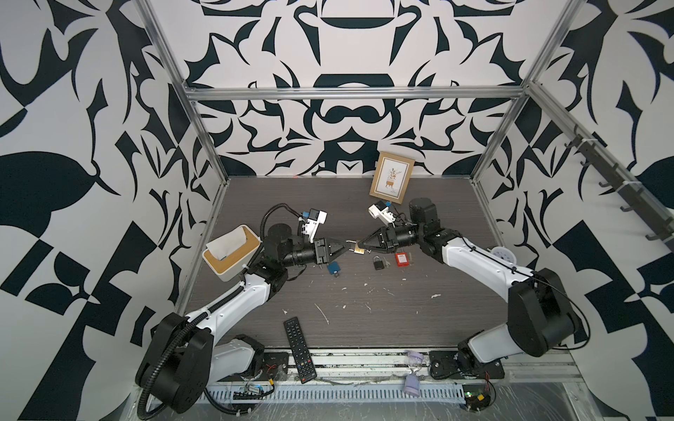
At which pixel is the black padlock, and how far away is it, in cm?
(378, 264), 96.3 cm
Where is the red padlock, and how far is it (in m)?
(402, 259), 0.961 m
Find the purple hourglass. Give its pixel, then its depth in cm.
(411, 387), 69.9 cm
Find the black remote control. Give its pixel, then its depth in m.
(305, 367), 0.742 m
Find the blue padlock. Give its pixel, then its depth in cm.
(334, 267), 95.2 cm
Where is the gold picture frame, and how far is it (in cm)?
(392, 176), 111.8 cm
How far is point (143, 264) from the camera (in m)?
0.766
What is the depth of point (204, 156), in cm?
115.0
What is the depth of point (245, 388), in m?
0.700
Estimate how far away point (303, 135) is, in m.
1.125
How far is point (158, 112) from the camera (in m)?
0.833
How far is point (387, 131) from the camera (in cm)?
110.8
